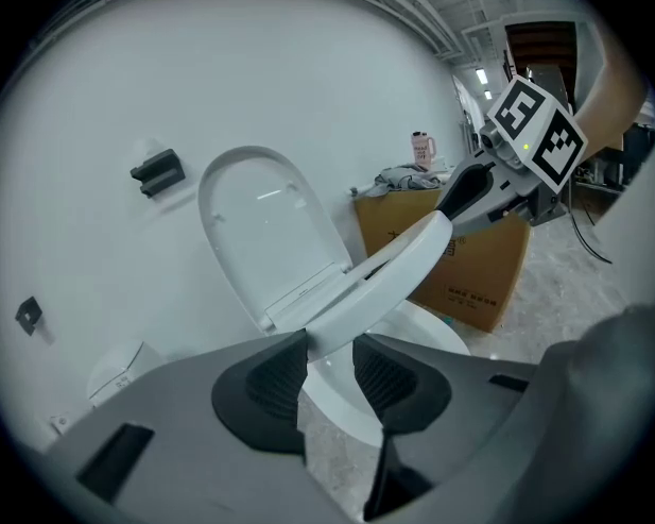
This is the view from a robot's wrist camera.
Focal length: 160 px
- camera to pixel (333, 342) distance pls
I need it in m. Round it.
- roughly 0.10 m
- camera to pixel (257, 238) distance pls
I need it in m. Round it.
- roughly 0.46 m
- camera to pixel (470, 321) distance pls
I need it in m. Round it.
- roughly 0.60 m
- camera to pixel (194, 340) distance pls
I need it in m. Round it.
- roughly 0.59 m
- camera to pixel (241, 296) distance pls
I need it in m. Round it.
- roughly 0.44 m
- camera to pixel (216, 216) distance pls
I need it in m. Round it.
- roughly 0.39 m
